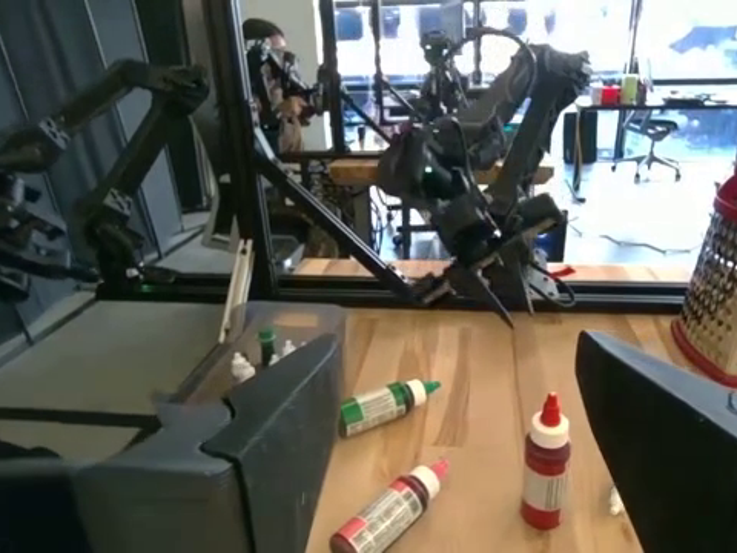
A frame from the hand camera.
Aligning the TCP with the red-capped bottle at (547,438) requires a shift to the right.
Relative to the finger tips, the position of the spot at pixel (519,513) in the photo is lower.
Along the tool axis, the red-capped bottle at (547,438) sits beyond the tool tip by 20.4 centimetres.
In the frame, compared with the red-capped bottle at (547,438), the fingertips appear higher.
